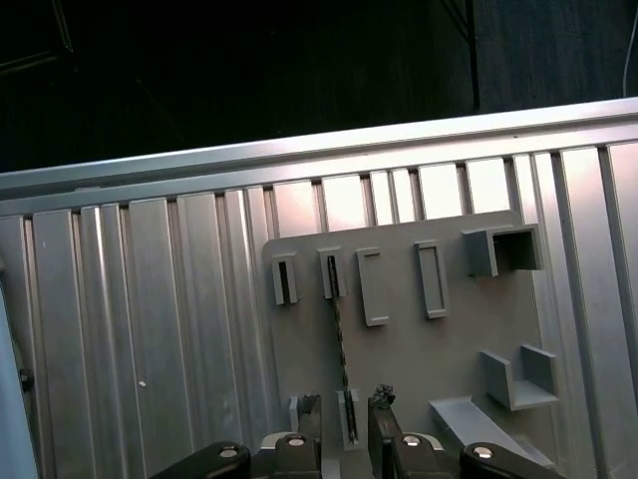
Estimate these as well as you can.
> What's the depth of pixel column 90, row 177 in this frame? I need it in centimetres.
32.0 centimetres
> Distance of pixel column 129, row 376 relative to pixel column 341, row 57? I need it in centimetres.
111.0 centimetres
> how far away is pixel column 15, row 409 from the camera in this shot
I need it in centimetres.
27.9 centimetres
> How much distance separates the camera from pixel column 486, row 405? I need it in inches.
12.2 inches
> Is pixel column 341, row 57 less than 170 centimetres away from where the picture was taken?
Yes
